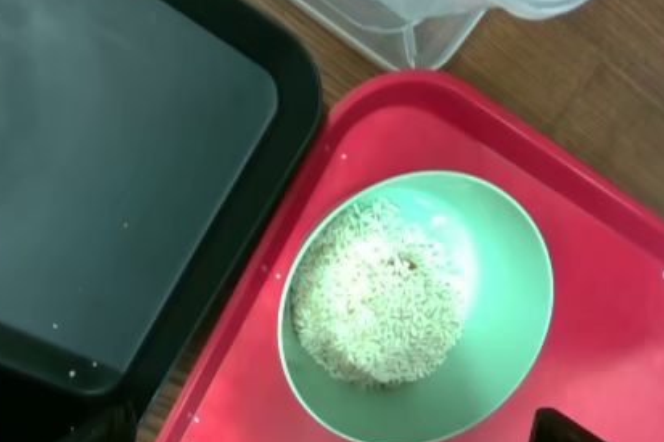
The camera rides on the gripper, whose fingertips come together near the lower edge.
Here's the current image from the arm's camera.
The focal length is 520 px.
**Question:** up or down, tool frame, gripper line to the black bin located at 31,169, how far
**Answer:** up: 0.011 metres

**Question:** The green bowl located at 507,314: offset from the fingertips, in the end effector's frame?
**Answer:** right: 0.079 metres, then down: 0.060 metres, then forward: 0.132 metres

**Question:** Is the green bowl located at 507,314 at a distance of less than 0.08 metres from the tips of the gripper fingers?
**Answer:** no

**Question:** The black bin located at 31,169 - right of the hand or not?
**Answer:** no

